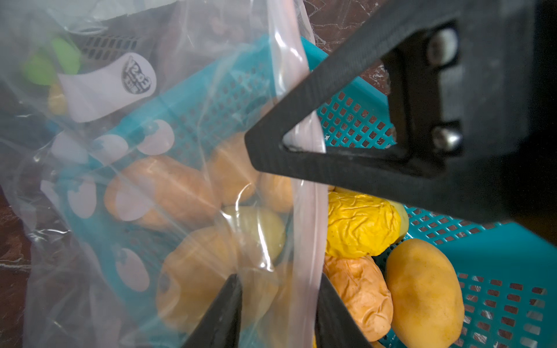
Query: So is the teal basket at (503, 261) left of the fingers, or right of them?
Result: Right
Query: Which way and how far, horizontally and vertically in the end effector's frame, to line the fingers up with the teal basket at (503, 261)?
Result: 8.6 inches right, 2.6 inches down
